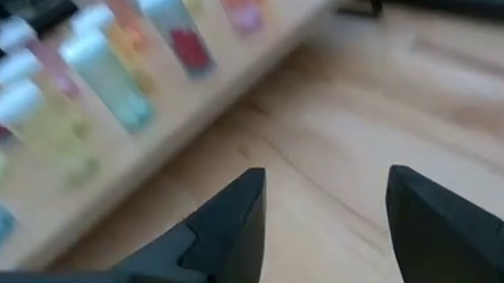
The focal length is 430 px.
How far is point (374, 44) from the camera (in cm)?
33.9
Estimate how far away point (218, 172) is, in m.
0.291
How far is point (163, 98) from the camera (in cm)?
30.0
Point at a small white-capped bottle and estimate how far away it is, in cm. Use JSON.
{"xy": [22, 110], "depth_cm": 23.4}
